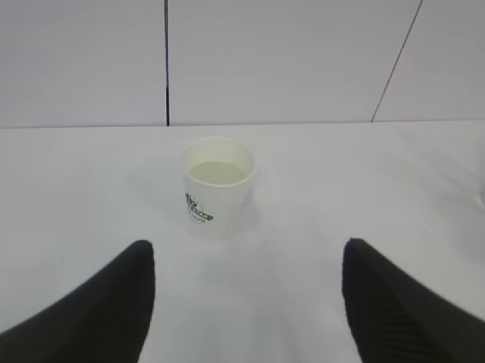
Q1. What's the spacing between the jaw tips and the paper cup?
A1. Around 11.8 inches to the paper cup.

